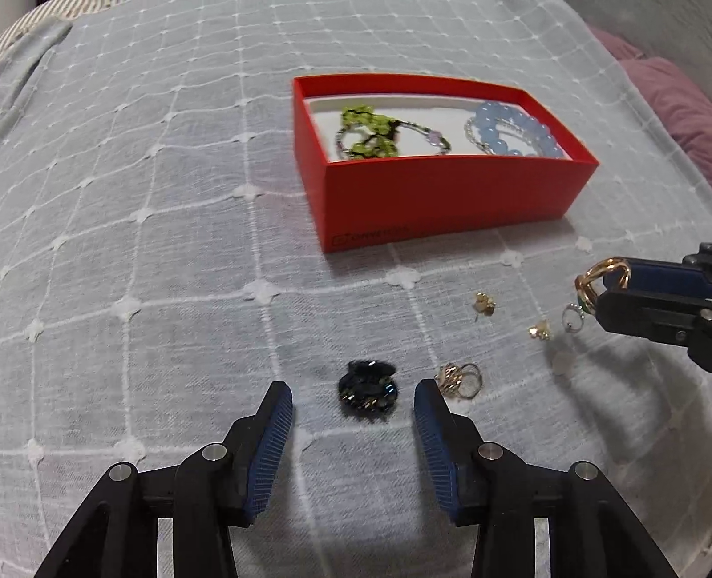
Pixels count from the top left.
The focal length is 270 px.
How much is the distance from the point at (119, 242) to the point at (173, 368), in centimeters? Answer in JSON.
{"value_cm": 9.5}
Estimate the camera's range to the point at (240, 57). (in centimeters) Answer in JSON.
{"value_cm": 31.8}
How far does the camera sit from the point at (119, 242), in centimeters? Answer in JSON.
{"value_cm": 15.7}
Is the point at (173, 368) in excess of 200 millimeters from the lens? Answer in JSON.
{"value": false}
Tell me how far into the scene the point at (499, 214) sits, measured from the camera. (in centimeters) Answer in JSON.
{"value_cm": 17.9}
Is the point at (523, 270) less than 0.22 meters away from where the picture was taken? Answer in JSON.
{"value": true}
